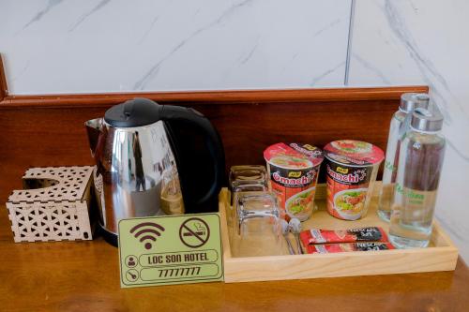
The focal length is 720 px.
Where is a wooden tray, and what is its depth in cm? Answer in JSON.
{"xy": [336, 261], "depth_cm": 103.7}
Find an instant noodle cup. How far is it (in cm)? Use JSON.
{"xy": [351, 177], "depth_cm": 112.7}
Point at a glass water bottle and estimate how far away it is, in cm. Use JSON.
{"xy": [417, 181], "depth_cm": 104.5}
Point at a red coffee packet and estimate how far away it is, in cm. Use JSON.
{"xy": [347, 247], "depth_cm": 107.3}
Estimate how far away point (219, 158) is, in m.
1.10
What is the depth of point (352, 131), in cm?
123.1
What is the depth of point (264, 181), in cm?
118.2
